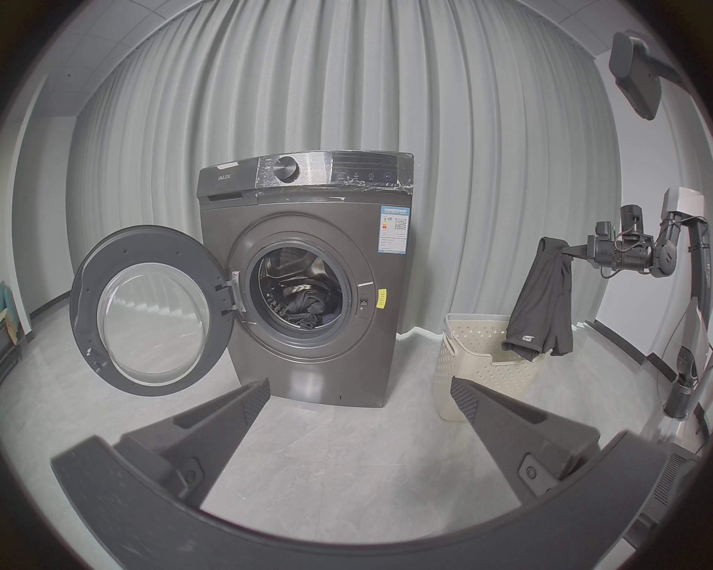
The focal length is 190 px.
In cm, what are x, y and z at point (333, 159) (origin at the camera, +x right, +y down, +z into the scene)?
(-5.4, -28.8, 39.7)

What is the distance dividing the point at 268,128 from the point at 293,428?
4.487 feet

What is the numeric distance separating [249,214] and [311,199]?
17.6 centimetres

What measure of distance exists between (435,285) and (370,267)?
753 mm

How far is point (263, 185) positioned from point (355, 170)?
22.6 cm

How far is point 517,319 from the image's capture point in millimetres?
379

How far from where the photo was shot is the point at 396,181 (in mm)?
397

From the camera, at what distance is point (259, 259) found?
0.496m

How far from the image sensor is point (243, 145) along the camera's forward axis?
83.3 centimetres

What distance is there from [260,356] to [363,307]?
16.17 inches

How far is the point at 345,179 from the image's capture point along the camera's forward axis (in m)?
0.403

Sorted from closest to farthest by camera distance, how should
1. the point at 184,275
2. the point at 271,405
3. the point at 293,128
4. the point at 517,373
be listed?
the point at 184,275 → the point at 517,373 → the point at 271,405 → the point at 293,128

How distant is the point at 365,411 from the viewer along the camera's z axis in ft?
2.195

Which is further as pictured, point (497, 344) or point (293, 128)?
point (293, 128)

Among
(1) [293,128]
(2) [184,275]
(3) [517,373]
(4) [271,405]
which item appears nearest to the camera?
(2) [184,275]

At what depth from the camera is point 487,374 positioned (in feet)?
1.629

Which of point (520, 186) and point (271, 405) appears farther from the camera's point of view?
point (520, 186)

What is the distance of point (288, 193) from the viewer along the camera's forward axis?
425mm

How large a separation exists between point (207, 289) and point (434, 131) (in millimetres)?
1187

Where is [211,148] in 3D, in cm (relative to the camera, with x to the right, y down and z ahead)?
(-84.5, -79.2, 81.3)

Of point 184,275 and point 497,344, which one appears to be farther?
point 497,344

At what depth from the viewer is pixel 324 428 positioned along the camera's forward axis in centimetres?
59.2

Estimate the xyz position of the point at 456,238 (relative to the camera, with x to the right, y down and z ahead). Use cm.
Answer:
(54.2, -24.4, 95.6)
